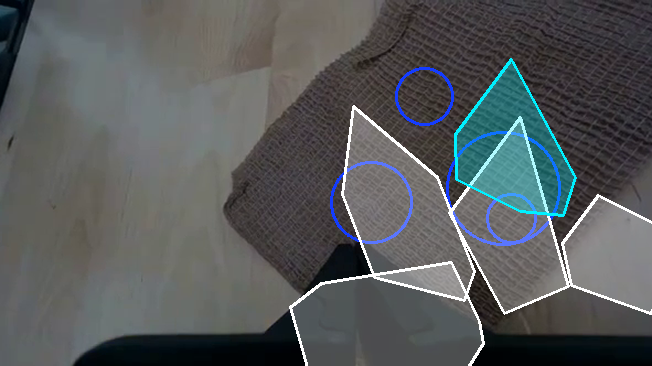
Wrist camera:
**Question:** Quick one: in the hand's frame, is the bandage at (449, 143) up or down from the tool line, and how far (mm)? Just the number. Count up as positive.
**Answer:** 34

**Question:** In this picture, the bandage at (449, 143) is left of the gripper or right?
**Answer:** right

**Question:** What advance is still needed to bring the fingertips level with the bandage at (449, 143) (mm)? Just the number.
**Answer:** 11

